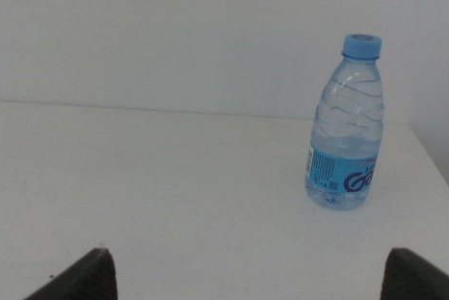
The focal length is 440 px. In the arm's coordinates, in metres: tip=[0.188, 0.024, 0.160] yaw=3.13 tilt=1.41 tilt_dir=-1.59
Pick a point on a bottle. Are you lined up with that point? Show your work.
Bottle: pixel (347, 129)
Going straight down, the gripper lands: below the image
Offset right in the image ≈ 0.105 m
Offset up in the image ≈ 0.265 m
Image right, in the arm's axes = (cos(yaw), sin(yaw)) = (cos(3.13), sin(3.13)) = (-1.000, 0.012)
Image up, in the arm's axes = (-sin(yaw), cos(yaw)) = (-0.012, -1.000)
Move = offset right · image right + offset up · image up = 0.105 · (-1.000, 0.012) + 0.265 · (-0.012, -1.000) = (-0.108, -0.264) m
New position = tip + move = (0.188, 0.024) + (-0.108, -0.264) = (0.080, -0.240) m
Distance to move = √((-0.108)² + (-0.264)²) = 0.285 m
Lined up (within 0.02 m)? 0.285 ≥ 0.02, so no
